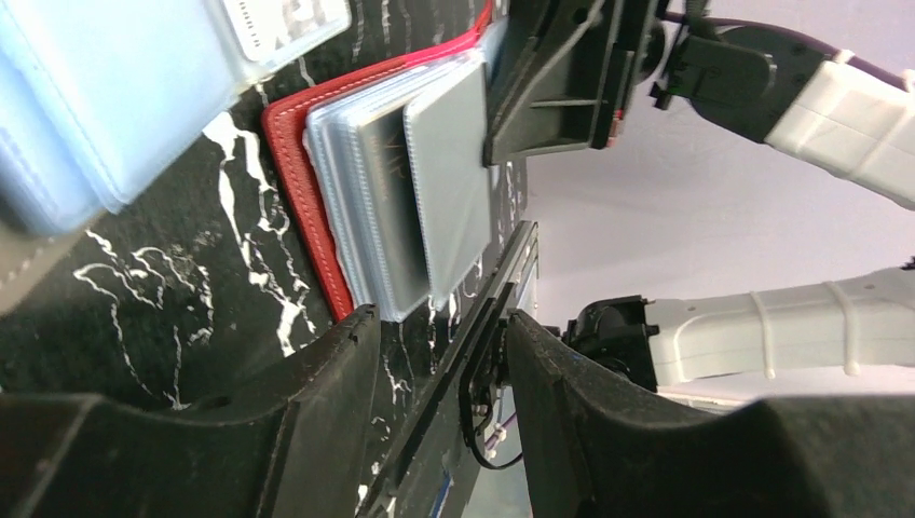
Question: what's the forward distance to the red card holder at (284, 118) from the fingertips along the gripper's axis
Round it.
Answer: ~0.04m

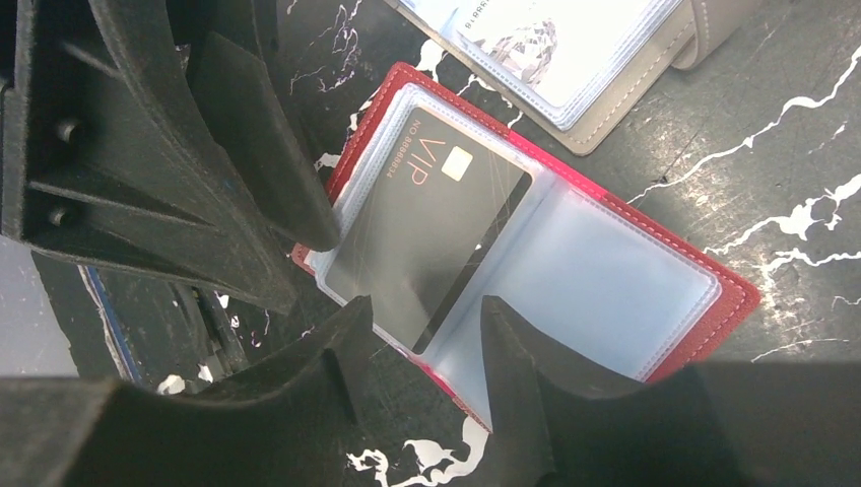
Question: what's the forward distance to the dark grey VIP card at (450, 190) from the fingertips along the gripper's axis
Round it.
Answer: ~0.04m

